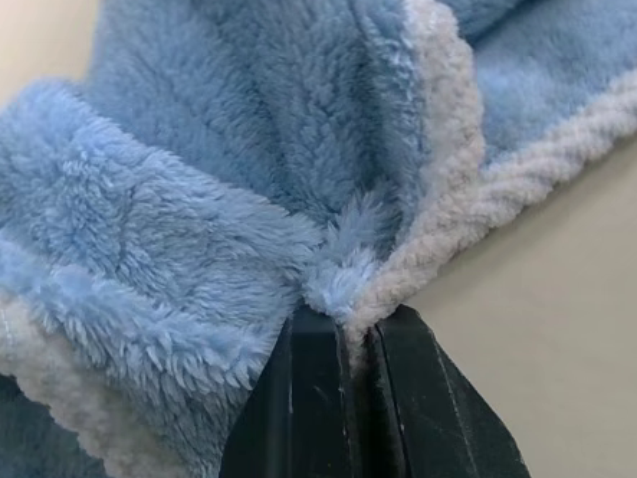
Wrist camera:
Please report the distance between the lens and pixel (574, 203). I need it in centimetres.

Approximately 9.5 cm.

Guess how far pixel (183, 317) is from the lens. I need it in centimetres.

It's 8.7 cm away.

depth of pixel (12, 285)
I need it in centimetres.

Estimated at 8.1 cm.

Under 21 cm from the camera, pixel (476, 172)?

Yes

How far off is pixel (158, 131) from whoever took this picture, in centimetres?

9.8 cm.

What distance separates pixel (574, 203) from pixel (16, 346), in centimetres?

approx 8.8 cm

